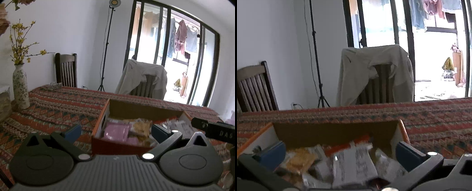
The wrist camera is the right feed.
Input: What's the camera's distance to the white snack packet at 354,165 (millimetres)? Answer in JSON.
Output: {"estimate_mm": 229}
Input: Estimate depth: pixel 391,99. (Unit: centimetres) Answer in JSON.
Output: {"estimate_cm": 121.7}
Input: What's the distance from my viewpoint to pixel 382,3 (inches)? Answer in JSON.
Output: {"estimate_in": 76.8}
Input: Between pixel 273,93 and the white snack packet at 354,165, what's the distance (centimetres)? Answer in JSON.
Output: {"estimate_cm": 112.9}
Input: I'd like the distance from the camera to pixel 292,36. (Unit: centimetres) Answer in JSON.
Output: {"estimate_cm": 171.3}
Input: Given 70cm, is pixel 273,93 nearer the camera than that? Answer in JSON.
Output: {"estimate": false}
